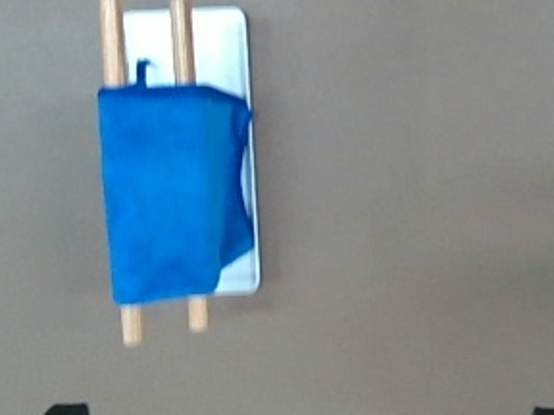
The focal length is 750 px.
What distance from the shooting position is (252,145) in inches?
24.81

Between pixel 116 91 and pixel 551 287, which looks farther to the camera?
pixel 551 287

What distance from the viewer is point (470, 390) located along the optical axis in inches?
25.12

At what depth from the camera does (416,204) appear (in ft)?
2.035

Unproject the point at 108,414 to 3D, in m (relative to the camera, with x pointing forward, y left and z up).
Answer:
(0.680, 0.145, -0.180)

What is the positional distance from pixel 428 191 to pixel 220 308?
204 mm

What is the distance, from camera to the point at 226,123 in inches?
22.05

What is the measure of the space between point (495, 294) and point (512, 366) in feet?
0.213

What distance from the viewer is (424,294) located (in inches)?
24.83

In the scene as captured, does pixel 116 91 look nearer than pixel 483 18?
Yes

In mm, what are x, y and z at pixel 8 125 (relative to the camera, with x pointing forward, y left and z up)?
(653, 224, 70)

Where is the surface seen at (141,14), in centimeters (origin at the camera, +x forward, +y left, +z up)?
(62.1, 11.0, 16.0)

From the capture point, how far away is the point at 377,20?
602mm

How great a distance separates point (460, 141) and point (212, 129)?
8.28 inches

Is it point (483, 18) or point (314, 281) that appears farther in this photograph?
point (314, 281)

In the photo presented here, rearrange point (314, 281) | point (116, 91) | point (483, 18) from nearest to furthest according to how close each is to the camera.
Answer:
point (116, 91) < point (483, 18) < point (314, 281)

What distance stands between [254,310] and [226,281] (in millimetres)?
36

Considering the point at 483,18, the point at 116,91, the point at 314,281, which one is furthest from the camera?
the point at 314,281

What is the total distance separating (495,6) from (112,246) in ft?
1.157

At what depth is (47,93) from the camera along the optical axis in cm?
64.5

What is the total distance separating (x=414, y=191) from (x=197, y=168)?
0.194 meters

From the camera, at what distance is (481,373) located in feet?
2.082

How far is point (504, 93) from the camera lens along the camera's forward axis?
1.961ft
